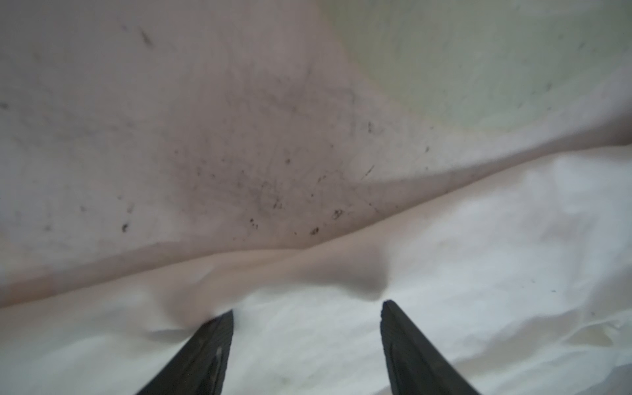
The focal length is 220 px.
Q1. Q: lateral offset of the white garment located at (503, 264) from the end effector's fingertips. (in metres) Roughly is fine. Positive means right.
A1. 0.10

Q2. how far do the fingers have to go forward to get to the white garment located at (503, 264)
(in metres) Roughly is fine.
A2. 0.03

